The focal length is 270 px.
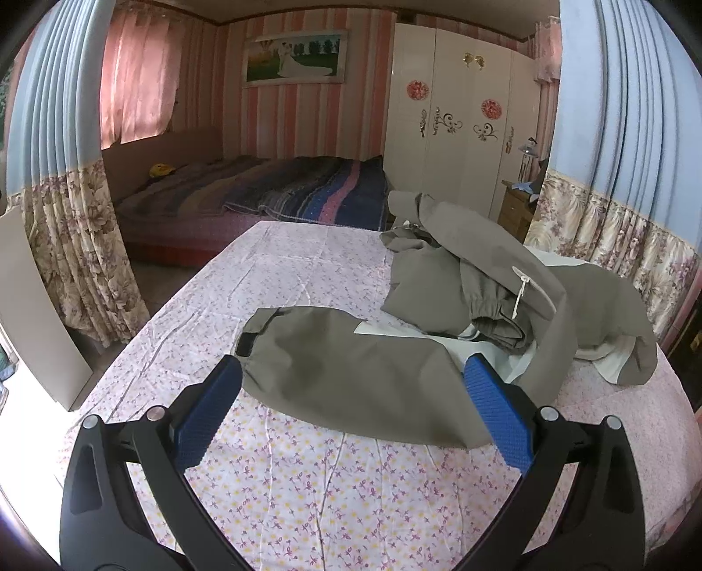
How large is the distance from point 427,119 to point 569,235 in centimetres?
216.1

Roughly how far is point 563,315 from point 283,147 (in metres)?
3.481

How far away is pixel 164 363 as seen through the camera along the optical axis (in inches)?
10.45

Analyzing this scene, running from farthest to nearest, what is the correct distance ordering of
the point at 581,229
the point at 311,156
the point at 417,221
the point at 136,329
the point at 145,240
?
1. the point at 311,156
2. the point at 145,240
3. the point at 136,329
4. the point at 581,229
5. the point at 417,221

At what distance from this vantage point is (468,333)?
332mm

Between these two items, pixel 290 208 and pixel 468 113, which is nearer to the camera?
pixel 290 208

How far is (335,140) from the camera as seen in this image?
2.930 m

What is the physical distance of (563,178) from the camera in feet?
1.742

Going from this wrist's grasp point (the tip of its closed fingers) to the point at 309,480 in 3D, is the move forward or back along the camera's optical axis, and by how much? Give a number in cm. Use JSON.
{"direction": "forward", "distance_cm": 5.3}

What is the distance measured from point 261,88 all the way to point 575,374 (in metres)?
3.741

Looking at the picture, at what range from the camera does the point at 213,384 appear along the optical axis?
0.080 meters

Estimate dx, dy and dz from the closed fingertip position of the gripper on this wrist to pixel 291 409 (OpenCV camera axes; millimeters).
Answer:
(-56, 85, 100)

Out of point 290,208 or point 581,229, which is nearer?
point 581,229

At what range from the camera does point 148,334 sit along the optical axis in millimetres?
302

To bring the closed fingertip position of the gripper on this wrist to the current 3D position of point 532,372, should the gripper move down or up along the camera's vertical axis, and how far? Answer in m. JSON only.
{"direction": "down", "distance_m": 0.036}

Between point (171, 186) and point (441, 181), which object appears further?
point (441, 181)

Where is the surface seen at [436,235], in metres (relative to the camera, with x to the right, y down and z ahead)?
(0.134, -0.073, 0.407)

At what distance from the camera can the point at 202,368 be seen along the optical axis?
0.271 metres

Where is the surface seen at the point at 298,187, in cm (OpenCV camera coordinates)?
(-34.8, -62.2, 169.2)

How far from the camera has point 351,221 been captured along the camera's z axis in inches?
54.61

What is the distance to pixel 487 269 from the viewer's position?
306 mm

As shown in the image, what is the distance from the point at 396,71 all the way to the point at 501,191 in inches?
62.96

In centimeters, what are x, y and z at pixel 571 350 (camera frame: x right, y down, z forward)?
(18.7, 5.9, 16.8)

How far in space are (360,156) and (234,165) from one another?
1456 millimetres

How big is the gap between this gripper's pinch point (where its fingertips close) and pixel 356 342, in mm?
181

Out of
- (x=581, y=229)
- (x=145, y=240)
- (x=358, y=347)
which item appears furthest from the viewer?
(x=145, y=240)

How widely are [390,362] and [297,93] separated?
338.7 centimetres
